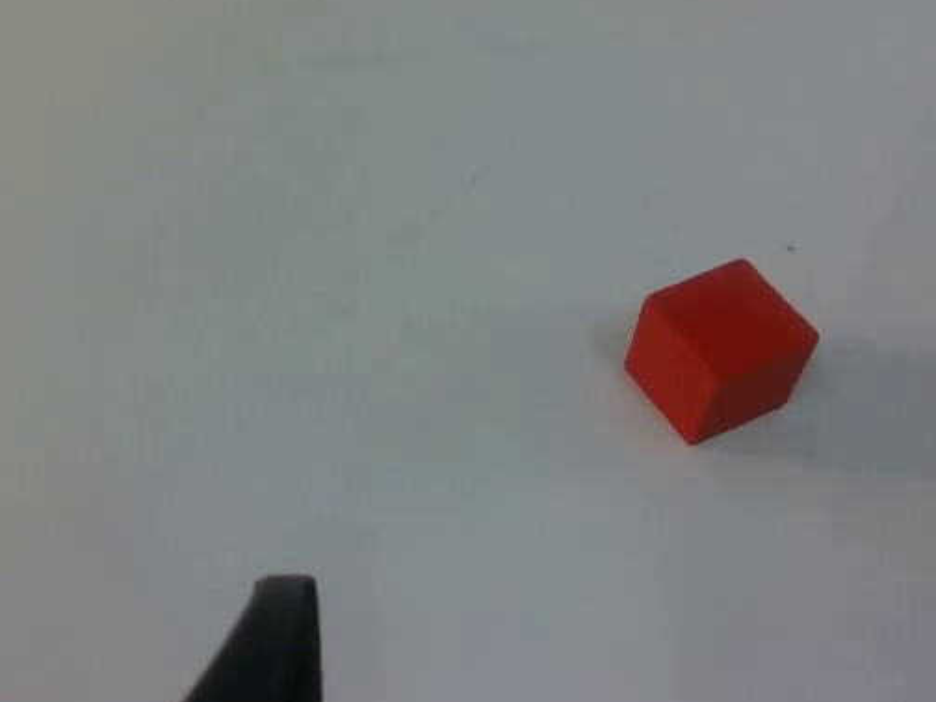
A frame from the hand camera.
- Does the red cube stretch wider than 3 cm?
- Yes
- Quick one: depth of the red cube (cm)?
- Around 44 cm
